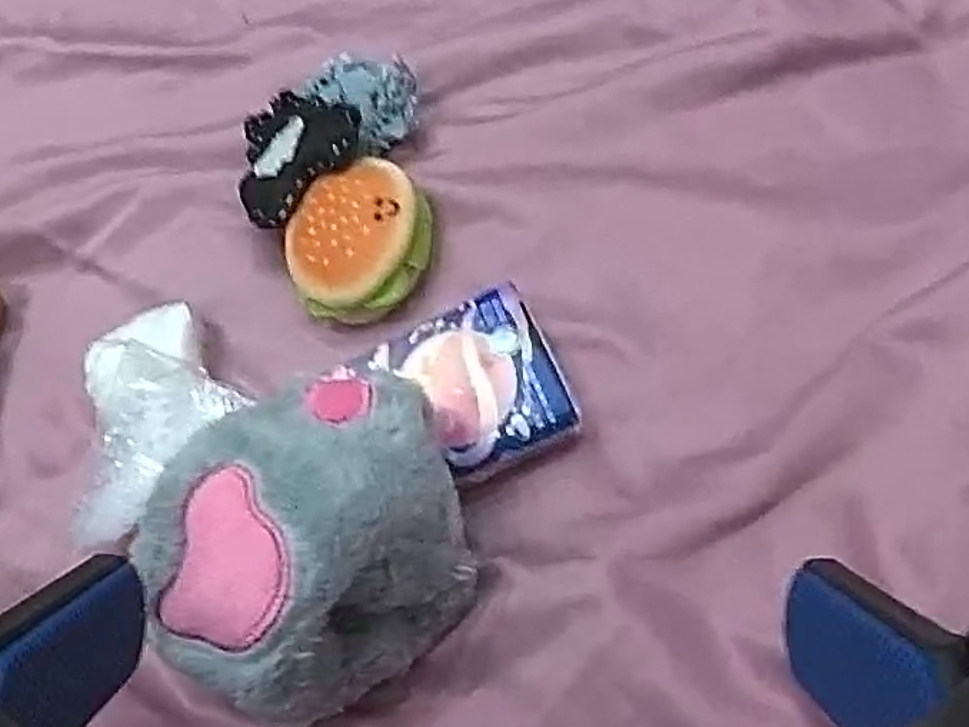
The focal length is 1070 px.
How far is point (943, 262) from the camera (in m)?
0.307
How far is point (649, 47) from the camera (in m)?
0.395
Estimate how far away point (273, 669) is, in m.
0.248
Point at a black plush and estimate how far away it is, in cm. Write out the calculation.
Location: (328, 124)
Opposite edges: (240, 195), (338, 105)
Apparent size = sqrt((338 - 240)**2 + (195 - 105)**2) = 133 px
Physical size ~ 5.0 cm
Distance = focal length * physical size / apparent size = 1070 * 5.0 / 133 = 40.2 cm
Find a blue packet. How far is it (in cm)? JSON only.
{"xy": [486, 369], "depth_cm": 32.0}
